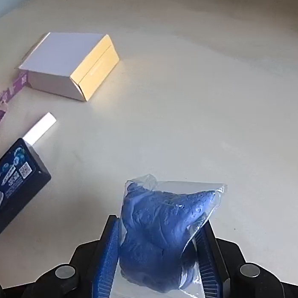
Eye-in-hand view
Operator: Estimate depth: the point at 233,227.
Robot: 16 cm
Operator: Estimate depth: the point at 174,164.
Robot: 19 cm
Operator: Estimate depth: the point at 175,259.
Robot: 10 cm
Operator: Estimate depth: the point at 12,131.
Robot: 26 cm
Operator: Estimate depth: the point at 185,46.
Robot: 25 cm
Operator: Estimate depth: the point at 64,40.
Robot: 25 cm
Operator: Camera distance of the point at 265,259?
Robot: 14 cm
